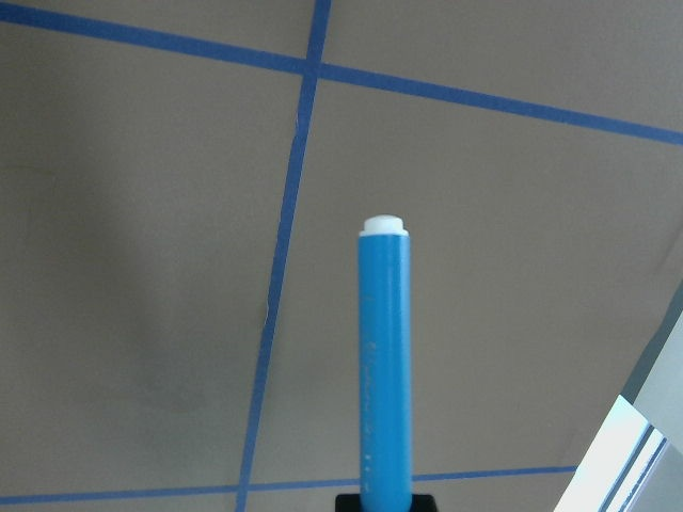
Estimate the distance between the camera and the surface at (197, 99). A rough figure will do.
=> 32 centimetres
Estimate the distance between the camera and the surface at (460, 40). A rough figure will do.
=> 34 centimetres
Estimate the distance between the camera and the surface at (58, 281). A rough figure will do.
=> 35 centimetres
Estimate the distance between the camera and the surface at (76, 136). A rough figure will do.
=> 31 centimetres
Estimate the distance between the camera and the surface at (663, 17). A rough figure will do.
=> 36 centimetres
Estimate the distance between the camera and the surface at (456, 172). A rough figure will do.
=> 38 centimetres
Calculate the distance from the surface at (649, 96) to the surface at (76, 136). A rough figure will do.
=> 42 centimetres
